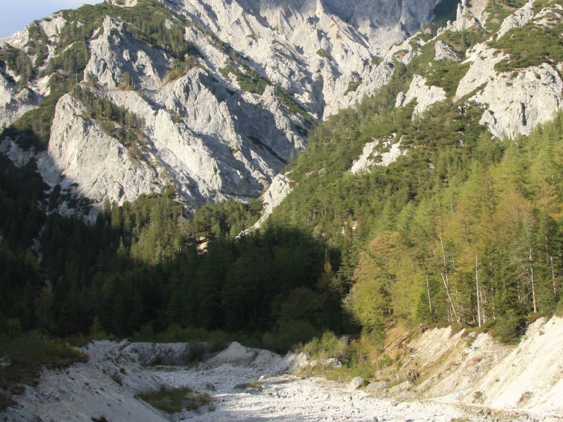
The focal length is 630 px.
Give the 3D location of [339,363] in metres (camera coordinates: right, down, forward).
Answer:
(7.34, 18.39, 76.85)

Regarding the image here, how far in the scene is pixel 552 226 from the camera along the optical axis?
56365 millimetres

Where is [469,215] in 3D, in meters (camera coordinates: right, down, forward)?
(20.90, 0.50, 67.47)

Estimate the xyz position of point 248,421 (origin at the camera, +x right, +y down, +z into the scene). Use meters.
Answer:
(-2.28, 16.28, 50.56)

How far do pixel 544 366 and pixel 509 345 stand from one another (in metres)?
6.85

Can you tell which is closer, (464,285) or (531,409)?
(531,409)

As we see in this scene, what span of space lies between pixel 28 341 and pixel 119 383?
7875 millimetres

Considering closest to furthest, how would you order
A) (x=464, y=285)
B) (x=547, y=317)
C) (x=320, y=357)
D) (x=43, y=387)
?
(x=43, y=387)
(x=547, y=317)
(x=464, y=285)
(x=320, y=357)

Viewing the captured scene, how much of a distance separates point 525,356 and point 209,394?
107ft

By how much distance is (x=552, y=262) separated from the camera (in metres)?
56.2

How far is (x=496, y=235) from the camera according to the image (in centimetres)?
6043

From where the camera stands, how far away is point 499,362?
169 ft

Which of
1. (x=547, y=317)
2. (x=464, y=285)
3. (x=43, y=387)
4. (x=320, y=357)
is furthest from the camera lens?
(x=320, y=357)

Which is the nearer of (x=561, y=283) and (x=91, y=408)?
(x=91, y=408)

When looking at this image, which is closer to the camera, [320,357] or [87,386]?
[87,386]

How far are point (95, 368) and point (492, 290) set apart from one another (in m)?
36.6

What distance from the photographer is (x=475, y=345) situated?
55.6 metres

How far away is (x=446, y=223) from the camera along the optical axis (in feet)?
243

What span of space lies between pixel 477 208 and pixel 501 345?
22.2 meters

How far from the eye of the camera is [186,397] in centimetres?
5996

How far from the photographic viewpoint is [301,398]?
59937mm

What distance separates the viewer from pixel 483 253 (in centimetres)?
6116

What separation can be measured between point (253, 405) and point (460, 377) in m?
18.9
